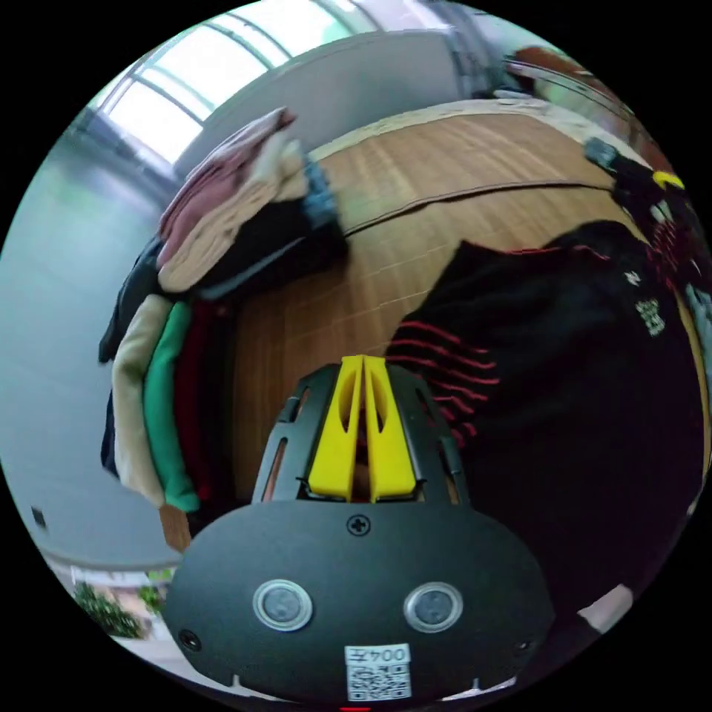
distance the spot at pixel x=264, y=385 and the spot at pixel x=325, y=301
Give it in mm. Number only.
211
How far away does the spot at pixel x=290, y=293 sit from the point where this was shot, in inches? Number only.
17.5
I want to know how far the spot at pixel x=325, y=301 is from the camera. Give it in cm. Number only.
39.2
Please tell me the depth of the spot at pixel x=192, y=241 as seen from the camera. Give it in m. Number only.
0.262
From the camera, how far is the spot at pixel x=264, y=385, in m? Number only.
0.407
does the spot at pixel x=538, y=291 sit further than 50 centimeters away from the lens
no
